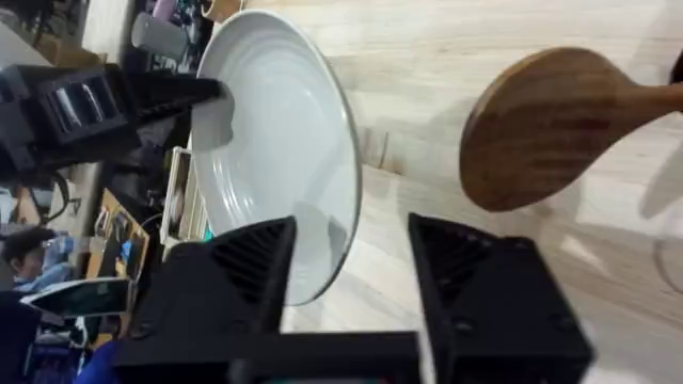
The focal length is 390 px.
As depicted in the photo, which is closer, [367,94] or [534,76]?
[534,76]

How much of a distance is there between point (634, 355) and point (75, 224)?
2488 mm

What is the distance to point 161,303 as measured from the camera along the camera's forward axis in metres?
0.123

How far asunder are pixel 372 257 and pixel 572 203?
226 millimetres

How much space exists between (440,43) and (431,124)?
92 millimetres

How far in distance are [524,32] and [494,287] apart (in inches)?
12.86

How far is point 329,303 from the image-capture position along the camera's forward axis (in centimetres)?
51.5

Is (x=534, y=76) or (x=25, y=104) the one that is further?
(x=25, y=104)

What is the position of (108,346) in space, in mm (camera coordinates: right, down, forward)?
(-792, 534, 1298)

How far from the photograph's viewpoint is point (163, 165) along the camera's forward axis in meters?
3.180

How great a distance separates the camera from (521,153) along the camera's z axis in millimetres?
169

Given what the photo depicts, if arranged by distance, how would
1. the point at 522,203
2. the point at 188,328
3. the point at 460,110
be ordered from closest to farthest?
1. the point at 188,328
2. the point at 522,203
3. the point at 460,110

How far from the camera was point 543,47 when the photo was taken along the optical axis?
357 mm

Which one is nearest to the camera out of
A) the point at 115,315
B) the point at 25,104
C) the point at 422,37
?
the point at 25,104

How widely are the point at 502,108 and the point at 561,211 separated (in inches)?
8.90

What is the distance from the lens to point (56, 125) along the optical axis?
0.803 ft

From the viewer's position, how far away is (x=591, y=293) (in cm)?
30.9

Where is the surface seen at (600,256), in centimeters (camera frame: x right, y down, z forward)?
(20.1, 5.6, 30.8)

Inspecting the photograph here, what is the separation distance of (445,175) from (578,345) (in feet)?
1.045

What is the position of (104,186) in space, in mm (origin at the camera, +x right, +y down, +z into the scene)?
(-1296, 0, 2087)

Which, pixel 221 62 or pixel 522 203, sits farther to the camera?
pixel 221 62

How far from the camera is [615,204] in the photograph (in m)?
0.305

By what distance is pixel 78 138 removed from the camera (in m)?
0.248
